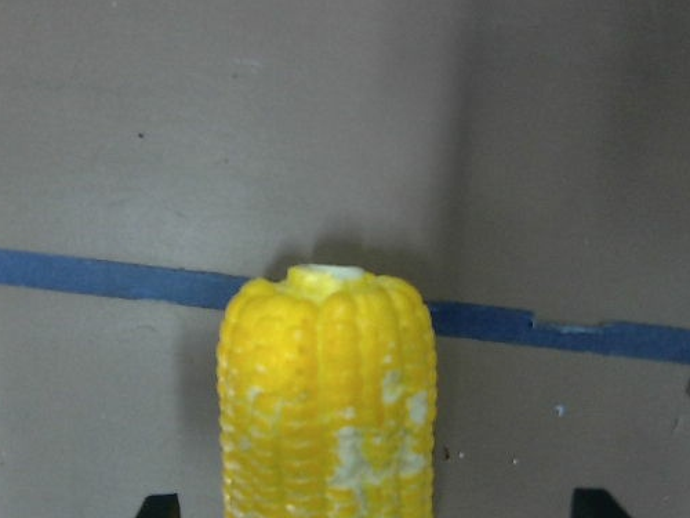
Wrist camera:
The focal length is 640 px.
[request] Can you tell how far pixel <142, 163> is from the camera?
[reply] 0.169m
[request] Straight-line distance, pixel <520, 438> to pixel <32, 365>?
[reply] 0.139m
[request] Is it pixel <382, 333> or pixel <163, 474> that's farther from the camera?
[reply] pixel <163, 474>
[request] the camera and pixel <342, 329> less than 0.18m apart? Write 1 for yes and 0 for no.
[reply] 1
